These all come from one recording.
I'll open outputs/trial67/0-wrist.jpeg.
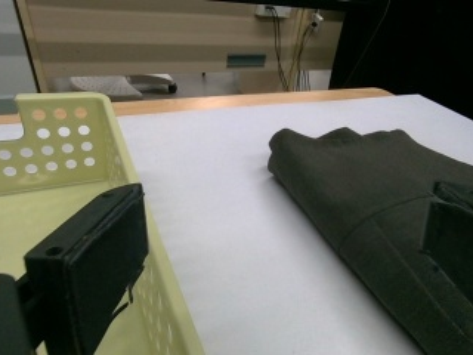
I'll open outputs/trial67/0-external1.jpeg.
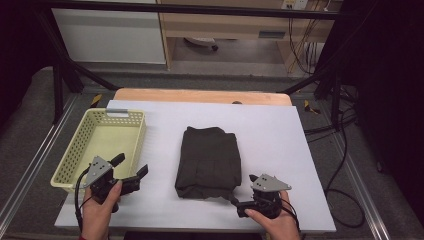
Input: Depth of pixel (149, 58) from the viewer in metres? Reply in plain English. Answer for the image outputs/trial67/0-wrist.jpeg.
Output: About 1.409 metres.
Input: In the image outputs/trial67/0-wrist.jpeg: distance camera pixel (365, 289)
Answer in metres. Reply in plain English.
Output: Somewhere near 0.235 metres.
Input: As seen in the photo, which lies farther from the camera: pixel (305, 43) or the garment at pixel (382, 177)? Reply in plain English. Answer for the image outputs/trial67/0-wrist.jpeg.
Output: Pixel (305, 43) sits farther back.
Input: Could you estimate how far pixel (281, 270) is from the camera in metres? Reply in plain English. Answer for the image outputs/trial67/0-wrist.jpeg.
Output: Close to 0.243 metres.
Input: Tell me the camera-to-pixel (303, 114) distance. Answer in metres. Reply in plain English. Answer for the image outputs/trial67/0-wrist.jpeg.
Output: Roughly 0.499 metres.
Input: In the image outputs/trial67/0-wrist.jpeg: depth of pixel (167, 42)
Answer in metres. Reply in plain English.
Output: 1.398 metres or so.
